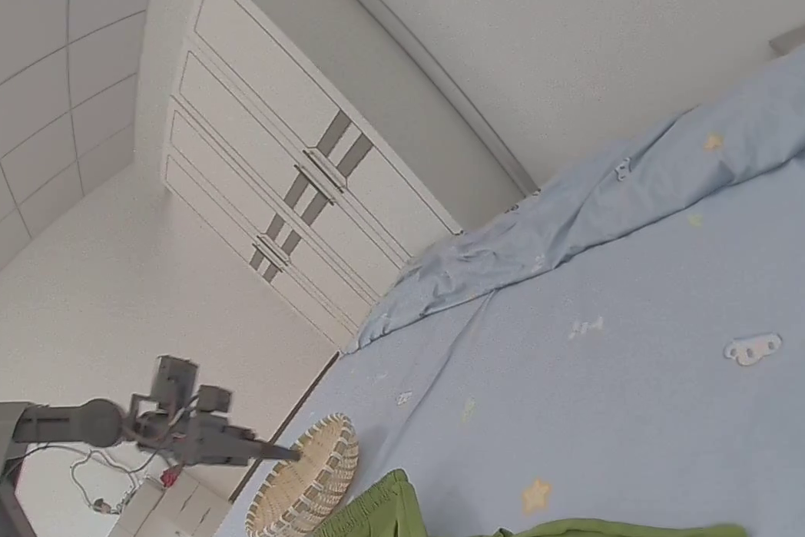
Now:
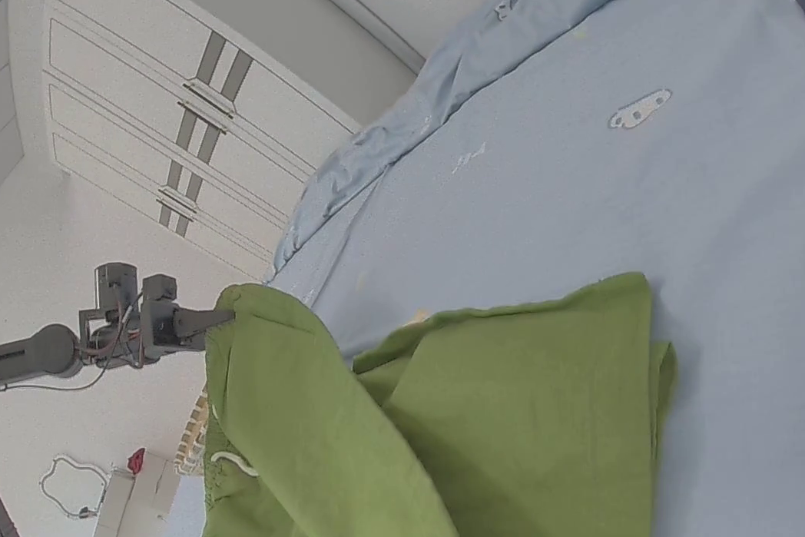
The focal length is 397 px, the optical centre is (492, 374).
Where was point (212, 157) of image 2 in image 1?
[315, 221]
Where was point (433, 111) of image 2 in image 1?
[546, 253]
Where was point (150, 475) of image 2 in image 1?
[180, 492]
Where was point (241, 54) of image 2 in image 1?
[363, 138]
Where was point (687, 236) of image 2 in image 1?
[779, 498]
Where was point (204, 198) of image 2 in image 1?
[299, 255]
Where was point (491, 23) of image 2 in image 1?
[611, 182]
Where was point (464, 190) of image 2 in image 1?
[581, 364]
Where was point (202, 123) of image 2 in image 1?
[312, 189]
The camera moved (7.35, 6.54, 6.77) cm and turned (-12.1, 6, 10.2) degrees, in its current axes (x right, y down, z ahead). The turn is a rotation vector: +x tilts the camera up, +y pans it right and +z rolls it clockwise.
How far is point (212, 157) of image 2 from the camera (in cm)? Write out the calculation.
In image 1: (315, 221)
Lens distortion: too large to triangulate
Depth by eye: about 138.1 cm
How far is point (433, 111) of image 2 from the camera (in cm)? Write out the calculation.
In image 1: (546, 253)
Lens distortion: too large to triangulate
Depth by eye: about 59.5 cm
